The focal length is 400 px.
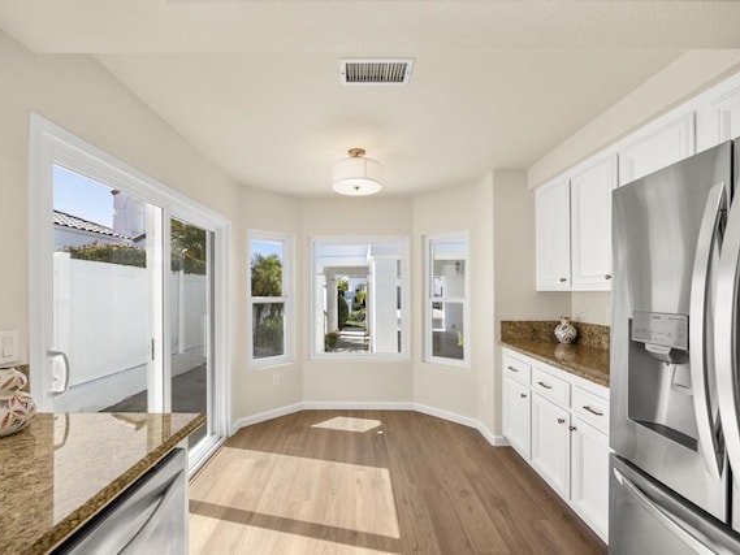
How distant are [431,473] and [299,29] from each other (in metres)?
2.89

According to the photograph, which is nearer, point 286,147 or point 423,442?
point 286,147

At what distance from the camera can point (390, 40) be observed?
1.38 metres

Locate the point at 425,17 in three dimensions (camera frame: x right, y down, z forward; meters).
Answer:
(0.17, -0.81, 1.26)

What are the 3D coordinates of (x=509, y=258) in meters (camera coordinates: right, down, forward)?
(1.22, -0.17, 3.59)

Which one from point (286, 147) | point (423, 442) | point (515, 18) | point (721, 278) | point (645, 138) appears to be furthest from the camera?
point (423, 442)

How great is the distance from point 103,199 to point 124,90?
0.58 meters

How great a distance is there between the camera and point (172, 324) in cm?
272

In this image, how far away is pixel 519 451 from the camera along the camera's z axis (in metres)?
3.19

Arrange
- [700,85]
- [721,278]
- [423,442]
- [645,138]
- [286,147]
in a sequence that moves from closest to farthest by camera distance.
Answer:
[721,278] → [700,85] → [645,138] → [286,147] → [423,442]

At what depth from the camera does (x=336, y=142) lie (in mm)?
2825

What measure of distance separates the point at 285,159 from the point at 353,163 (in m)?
0.62

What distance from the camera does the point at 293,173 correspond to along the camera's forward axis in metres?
3.55

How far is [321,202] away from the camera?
4495 mm

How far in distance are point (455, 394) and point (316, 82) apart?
3262 mm

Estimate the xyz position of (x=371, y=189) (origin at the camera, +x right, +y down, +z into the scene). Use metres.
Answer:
(0.01, -0.67, 3.06)

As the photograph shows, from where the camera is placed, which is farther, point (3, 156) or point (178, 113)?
point (178, 113)

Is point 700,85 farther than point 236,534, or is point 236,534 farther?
point 236,534

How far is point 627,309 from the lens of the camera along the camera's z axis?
4.90ft

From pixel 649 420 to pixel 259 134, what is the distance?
2577 millimetres

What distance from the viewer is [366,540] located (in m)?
2.20

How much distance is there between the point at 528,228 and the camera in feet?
11.8

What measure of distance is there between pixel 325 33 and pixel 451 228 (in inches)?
120
